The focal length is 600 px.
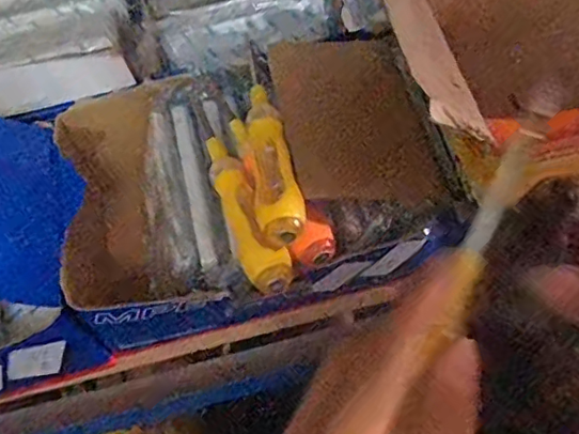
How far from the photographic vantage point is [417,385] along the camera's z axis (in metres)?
0.22

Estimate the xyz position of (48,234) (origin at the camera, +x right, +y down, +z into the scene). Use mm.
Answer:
(-134, 10, 335)

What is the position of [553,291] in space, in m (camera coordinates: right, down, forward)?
(0.092, 0.026, 0.210)

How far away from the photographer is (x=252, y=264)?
0.985ft

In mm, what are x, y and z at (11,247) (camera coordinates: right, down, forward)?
(-147, 16, 319)

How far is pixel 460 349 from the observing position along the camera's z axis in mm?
216

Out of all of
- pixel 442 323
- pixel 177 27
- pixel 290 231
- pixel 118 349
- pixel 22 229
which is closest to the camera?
pixel 442 323

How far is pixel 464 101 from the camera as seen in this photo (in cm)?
28.7

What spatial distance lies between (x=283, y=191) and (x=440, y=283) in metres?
0.11

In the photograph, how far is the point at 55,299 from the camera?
0.32 m

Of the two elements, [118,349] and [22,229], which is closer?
[22,229]

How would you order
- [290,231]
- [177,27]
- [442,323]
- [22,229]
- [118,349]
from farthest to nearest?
[177,27] → [118,349] → [22,229] → [290,231] → [442,323]

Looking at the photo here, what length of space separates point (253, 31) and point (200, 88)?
7.8 centimetres

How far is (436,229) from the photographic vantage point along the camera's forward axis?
325 millimetres

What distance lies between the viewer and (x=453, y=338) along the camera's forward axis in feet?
0.71

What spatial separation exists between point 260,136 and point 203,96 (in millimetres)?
77

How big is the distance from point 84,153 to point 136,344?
13.7 cm

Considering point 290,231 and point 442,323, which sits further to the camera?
point 290,231

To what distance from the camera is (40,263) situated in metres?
0.32

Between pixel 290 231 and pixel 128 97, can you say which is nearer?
pixel 290 231

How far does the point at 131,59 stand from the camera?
1.321 ft

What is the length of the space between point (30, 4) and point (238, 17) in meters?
0.17

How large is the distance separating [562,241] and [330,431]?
105 millimetres
